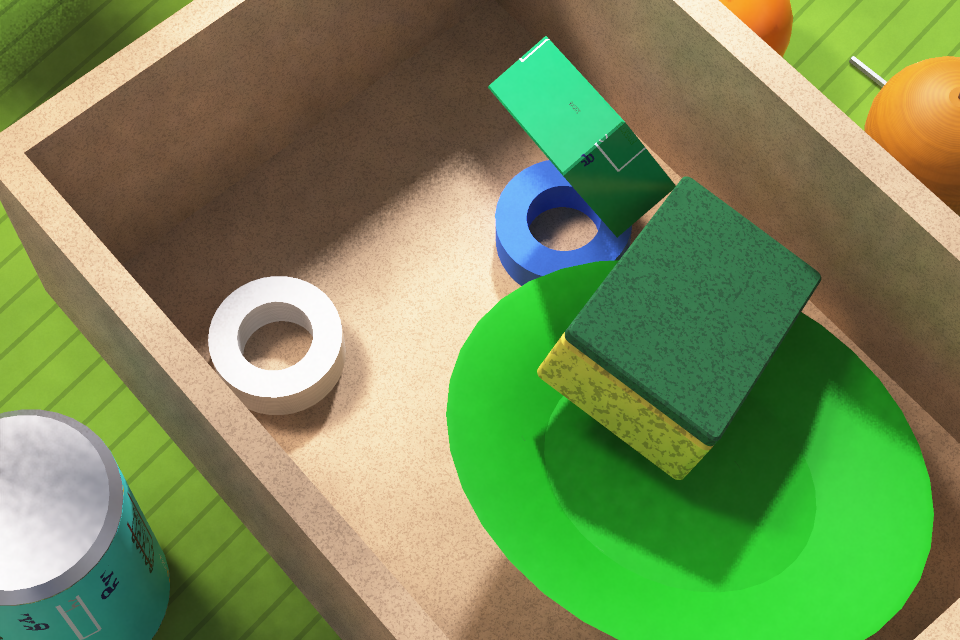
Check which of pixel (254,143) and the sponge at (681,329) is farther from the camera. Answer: Pixel (254,143).
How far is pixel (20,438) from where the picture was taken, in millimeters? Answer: 686 mm.
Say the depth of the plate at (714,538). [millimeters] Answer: 705 mm.
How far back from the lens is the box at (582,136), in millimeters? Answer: 725 mm.
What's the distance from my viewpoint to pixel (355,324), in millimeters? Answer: 822 mm.
